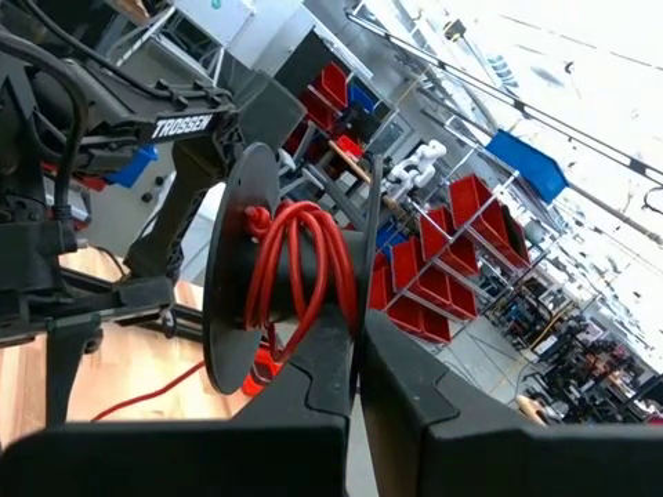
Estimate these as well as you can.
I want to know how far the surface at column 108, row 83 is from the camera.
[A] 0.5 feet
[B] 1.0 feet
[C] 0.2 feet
[B] 1.0 feet
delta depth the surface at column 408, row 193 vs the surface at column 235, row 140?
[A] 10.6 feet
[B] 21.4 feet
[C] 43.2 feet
[A] 10.6 feet
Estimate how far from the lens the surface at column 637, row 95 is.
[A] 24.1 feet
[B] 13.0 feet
[B] 13.0 feet
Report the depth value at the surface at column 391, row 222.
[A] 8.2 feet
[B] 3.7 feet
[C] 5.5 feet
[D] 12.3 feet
[D] 12.3 feet
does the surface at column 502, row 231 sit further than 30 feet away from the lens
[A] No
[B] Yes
[A] No
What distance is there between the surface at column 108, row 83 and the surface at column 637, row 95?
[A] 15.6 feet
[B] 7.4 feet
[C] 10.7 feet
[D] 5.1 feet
[A] 15.6 feet
